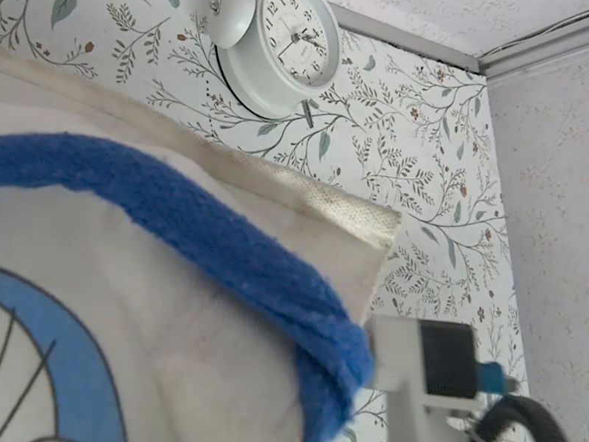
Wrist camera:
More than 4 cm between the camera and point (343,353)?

yes

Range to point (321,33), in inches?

About 17.7 in from the camera.

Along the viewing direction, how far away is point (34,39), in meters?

0.311 m or so.

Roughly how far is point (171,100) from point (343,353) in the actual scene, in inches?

The distance is about 12.6 in.

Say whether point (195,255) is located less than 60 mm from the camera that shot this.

no

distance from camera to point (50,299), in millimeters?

Looks like 117 mm.

